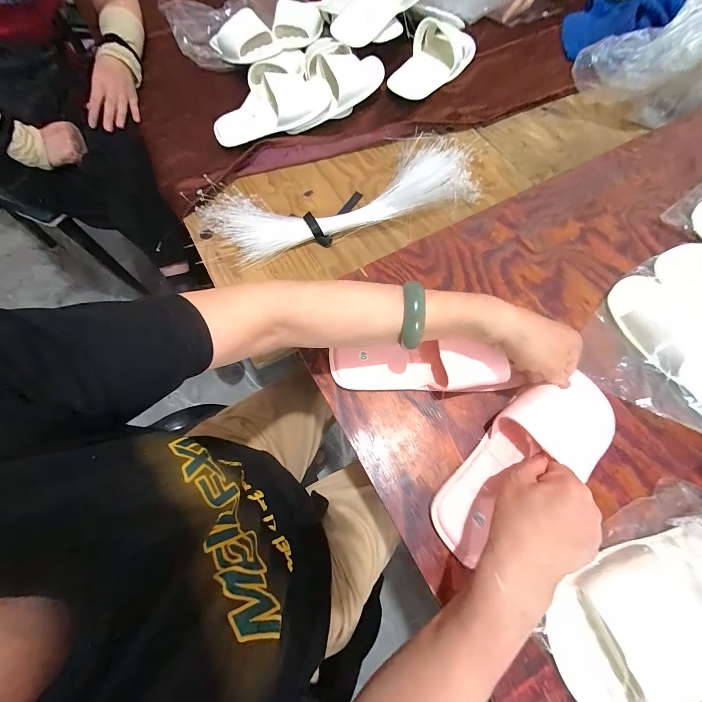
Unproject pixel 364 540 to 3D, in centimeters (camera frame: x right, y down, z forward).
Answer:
(1.8, 25.9, 43.0)

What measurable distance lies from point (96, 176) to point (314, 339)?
0.725 m

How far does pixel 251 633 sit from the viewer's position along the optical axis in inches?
8.05

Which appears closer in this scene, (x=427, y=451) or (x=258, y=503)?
(x=258, y=503)

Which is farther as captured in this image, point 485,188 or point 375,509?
point 485,188

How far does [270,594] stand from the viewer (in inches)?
9.40

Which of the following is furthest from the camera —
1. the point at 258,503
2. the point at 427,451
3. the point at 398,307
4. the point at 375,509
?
the point at 375,509

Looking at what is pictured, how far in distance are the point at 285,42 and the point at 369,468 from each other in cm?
89.2

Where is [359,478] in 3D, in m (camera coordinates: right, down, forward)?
(0.014, 0.204, 0.506)

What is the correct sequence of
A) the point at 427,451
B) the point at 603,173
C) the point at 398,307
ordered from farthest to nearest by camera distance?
the point at 603,173 > the point at 427,451 > the point at 398,307

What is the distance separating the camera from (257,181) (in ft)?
1.851

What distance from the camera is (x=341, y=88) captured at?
0.601m

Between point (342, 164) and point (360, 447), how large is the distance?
1.722 ft

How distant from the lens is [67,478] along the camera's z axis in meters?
0.178

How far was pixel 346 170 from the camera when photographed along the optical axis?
585mm

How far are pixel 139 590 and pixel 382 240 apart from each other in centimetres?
50.4

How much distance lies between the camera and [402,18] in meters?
0.662

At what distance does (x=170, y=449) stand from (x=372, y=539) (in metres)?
0.313

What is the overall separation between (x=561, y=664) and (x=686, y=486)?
0.696ft

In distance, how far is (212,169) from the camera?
1.852 ft

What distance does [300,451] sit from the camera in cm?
54.1

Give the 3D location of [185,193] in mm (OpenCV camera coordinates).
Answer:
(-281, -267, 536)
